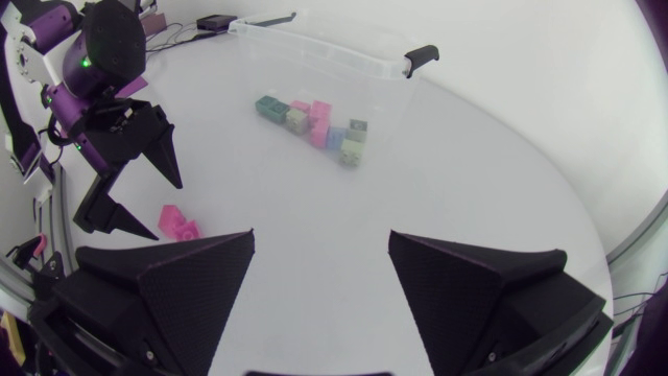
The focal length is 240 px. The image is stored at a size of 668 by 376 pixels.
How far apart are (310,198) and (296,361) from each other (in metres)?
0.199

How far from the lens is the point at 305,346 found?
7.44 inches

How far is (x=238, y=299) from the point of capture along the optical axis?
0.214 metres

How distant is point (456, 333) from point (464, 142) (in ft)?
1.520

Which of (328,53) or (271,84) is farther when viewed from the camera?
(271,84)

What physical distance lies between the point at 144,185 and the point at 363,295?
13.78 inches

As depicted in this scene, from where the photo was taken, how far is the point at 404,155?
1.240 feet

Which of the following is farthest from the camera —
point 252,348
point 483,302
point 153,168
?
point 153,168

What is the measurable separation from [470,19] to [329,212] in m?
0.590

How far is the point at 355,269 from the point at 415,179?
17.4 centimetres

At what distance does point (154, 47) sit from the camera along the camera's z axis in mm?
779

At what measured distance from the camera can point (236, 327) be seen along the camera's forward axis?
0.634 feet

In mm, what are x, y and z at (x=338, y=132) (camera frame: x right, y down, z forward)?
(19, -58, 309)

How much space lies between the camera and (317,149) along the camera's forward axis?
0.369m

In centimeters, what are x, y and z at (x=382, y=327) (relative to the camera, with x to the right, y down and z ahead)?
(6.0, 15.7, 20.5)

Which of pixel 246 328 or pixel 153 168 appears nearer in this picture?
pixel 246 328

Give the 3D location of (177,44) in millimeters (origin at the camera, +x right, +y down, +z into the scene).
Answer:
(-628, -564, 760)

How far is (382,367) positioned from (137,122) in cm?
34.6

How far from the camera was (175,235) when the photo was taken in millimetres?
234

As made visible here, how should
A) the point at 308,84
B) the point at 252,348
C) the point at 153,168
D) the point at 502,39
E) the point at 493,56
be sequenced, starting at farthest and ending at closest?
the point at 493,56, the point at 502,39, the point at 153,168, the point at 308,84, the point at 252,348

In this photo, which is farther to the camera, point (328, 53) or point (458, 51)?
point (458, 51)

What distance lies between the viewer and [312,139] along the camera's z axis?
36.3cm

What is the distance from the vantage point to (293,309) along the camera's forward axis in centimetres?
21.4
